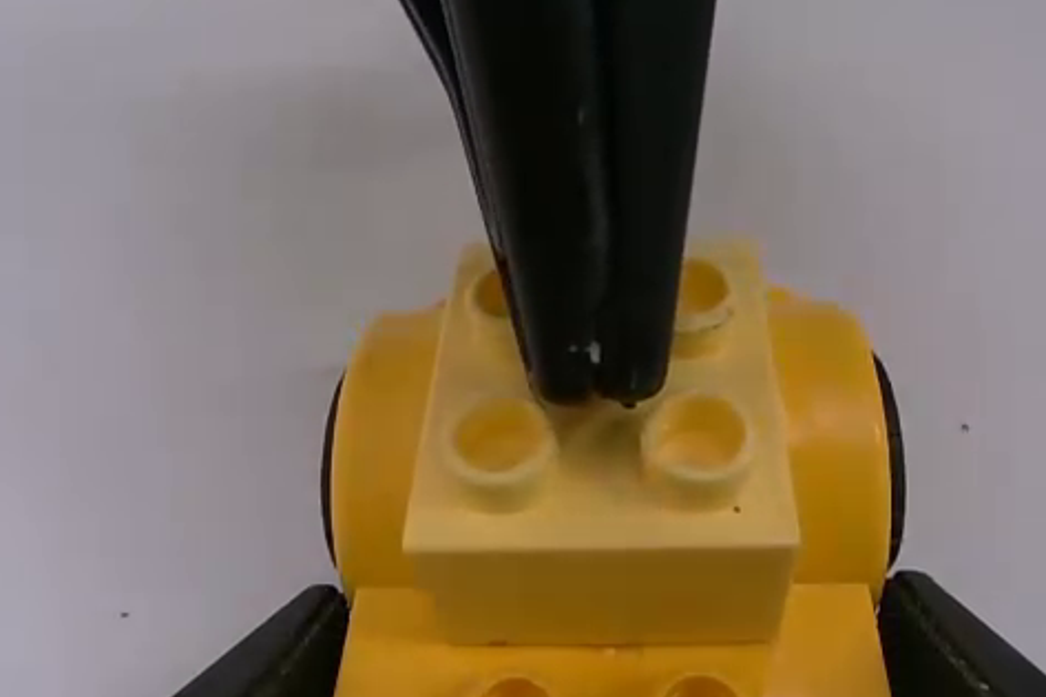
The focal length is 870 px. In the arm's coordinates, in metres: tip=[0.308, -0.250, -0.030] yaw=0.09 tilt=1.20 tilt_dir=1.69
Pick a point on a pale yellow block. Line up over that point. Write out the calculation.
Pale yellow block: pixel (602, 554)
Where the gripper would land: (613, 631)
Gap right in the picture ≈ 0.002 m
Gap up in the picture ≈ -0.004 m
Picture right, in the arm's axes = (cos(yaw), sin(yaw)) = (cos(0.09), sin(0.09)) = (0.996, 0.090)
Picture up, in the arm's axes = (-sin(yaw), cos(yaw)) = (-0.090, 0.996)
Move = gap right * picture right + gap up * picture up = 0.002 * (0.996, 0.090) + (-0.004) * (-0.090, 0.996) = (0.002, -0.004) m
Goal = tip + move = (0.308, -0.250) + (0.002, -0.004) = (0.310, -0.254) m
Distance to move = sqrt(0.002^2 + (-0.004)^2) = 0.004 m
Lined up before the move (within 0.02 m)? 0.004 < 0.02, so yes
